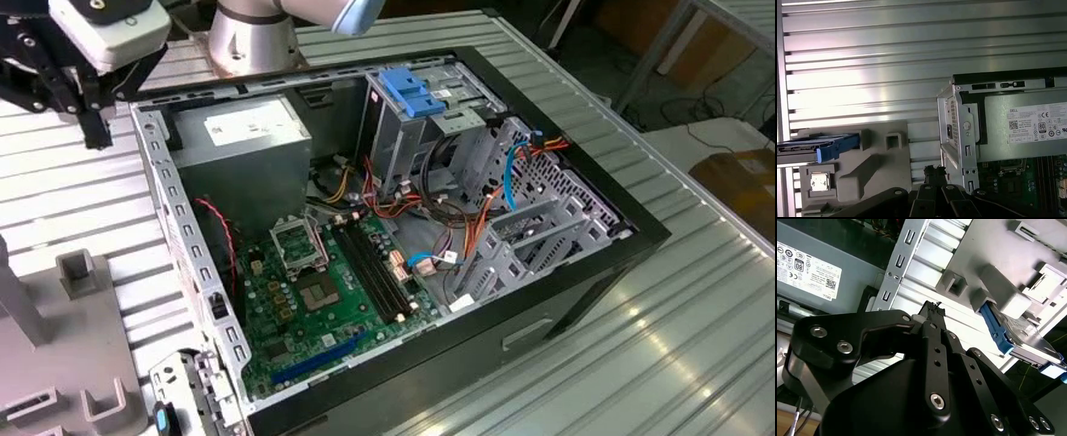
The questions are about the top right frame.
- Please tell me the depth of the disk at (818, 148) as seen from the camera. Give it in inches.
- I'd say 8 in.
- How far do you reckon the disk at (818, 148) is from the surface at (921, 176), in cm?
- roughly 21 cm
